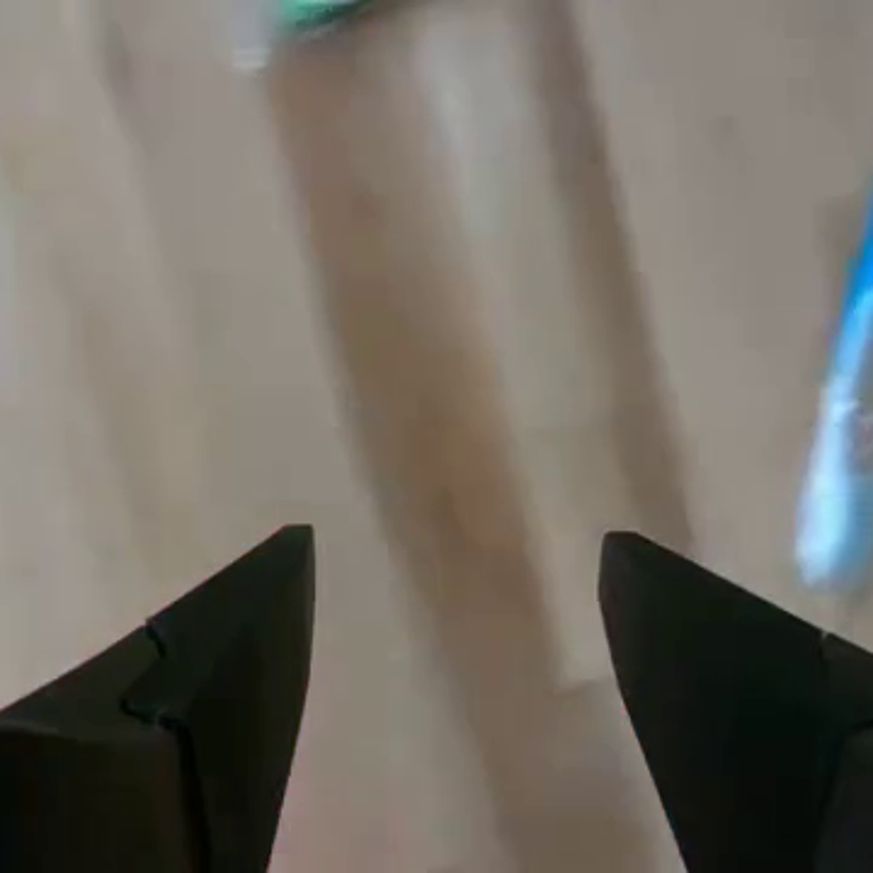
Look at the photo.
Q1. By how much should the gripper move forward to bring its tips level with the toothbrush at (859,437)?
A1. 10.7cm.

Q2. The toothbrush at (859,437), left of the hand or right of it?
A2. Right.

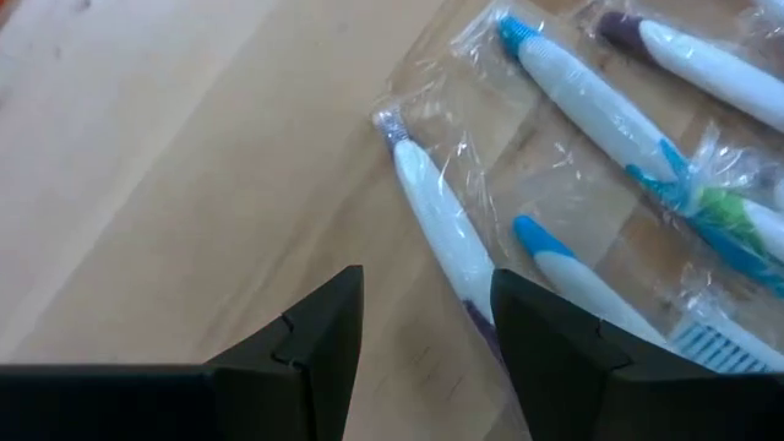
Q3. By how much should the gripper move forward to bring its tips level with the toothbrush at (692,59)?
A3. 4.1cm.

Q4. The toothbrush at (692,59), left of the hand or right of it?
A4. Right.

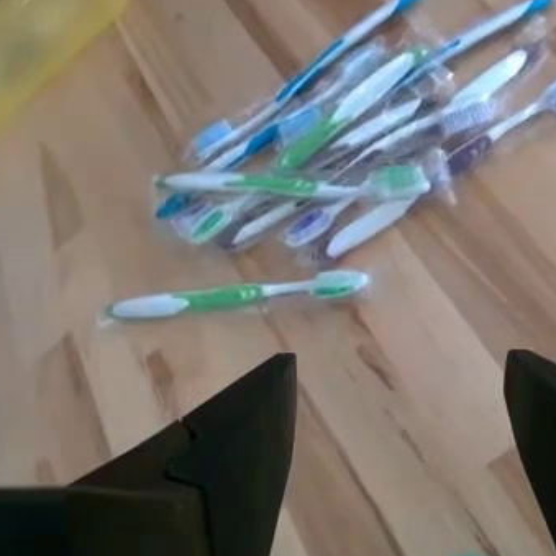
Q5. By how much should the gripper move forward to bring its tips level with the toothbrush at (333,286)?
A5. 18.0cm.

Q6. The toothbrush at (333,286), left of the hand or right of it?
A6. Left.

